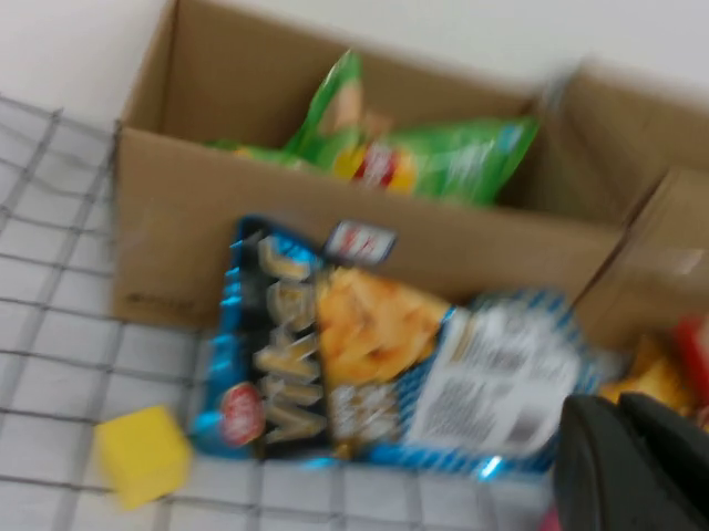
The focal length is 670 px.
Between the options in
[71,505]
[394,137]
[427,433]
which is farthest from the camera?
[394,137]

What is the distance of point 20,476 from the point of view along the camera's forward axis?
370mm

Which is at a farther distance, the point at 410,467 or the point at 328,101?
the point at 328,101

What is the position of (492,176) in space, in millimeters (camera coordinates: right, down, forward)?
(114, -79, 539)

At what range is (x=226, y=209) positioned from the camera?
1.276 feet

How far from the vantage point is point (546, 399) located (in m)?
0.415

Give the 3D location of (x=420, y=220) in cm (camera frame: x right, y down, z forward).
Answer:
(4.2, -3.2, 39.9)

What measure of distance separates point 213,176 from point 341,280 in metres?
0.093

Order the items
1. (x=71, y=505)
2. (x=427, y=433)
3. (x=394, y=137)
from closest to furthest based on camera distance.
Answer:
(x=71, y=505) → (x=427, y=433) → (x=394, y=137)

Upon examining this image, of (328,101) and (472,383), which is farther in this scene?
(328,101)

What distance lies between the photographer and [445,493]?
0.427m

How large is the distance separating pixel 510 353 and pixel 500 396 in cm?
3.2

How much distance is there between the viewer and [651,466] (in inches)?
3.36

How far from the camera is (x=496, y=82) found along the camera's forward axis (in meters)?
0.571

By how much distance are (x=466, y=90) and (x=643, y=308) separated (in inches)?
8.91

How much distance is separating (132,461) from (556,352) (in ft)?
0.823

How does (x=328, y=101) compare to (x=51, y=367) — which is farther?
(x=328, y=101)

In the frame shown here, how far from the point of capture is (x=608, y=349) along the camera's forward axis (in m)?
0.565

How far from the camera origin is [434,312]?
38.2cm

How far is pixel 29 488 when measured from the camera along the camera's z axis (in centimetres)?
36.7

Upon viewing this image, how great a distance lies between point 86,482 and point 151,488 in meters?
0.039

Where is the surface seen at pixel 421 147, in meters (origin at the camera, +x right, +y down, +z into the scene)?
(0.055, -0.098, 0.517)

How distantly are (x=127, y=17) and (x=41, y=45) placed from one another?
80 millimetres
